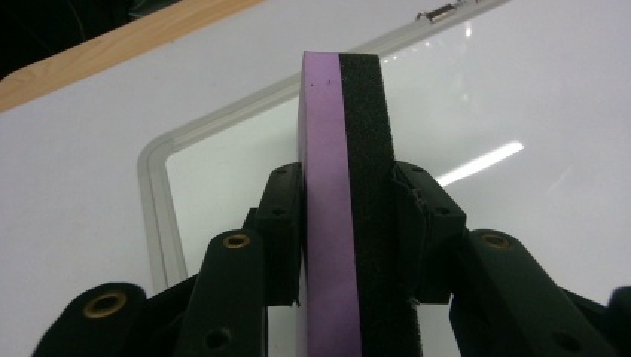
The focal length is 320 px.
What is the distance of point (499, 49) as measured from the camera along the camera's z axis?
19.1cm

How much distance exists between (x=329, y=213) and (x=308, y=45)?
0.182 metres

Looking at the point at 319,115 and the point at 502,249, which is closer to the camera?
the point at 502,249

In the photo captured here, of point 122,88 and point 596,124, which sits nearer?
point 596,124

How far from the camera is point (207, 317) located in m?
0.052

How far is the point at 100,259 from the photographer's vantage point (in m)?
0.187

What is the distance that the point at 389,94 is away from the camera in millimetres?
191

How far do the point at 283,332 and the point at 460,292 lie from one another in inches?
3.61

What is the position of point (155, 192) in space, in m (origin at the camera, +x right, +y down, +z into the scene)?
(-0.094, 0.008, 0.189)

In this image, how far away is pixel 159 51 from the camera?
272 mm

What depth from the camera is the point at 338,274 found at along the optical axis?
0.084m

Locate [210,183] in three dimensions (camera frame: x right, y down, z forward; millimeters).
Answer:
(-60, 3, 186)

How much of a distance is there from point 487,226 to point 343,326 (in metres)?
0.099

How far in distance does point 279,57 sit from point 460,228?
0.662 feet

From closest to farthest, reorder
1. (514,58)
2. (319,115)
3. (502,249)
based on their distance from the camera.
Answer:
(502,249) → (319,115) → (514,58)

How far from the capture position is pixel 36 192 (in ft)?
0.727

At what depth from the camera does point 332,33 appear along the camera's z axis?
0.782 ft

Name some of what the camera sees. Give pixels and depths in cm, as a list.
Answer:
- eraser (346, 149): 10.3 cm
